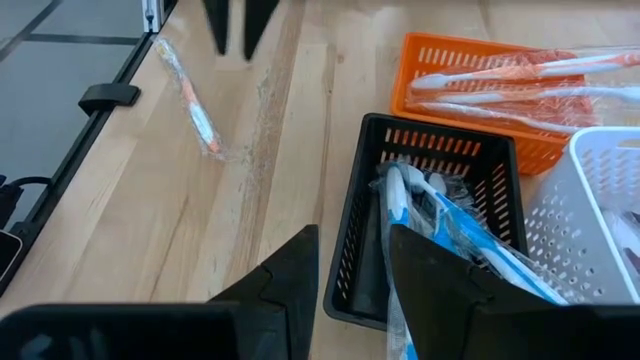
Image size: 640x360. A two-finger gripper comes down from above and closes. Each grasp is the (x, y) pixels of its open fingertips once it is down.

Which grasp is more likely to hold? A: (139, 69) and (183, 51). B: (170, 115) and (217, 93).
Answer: B

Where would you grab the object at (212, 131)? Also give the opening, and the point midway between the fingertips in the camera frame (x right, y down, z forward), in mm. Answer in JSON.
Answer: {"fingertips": [[174, 96], [203, 85]], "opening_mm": 32, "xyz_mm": [-143, -98, 347]}

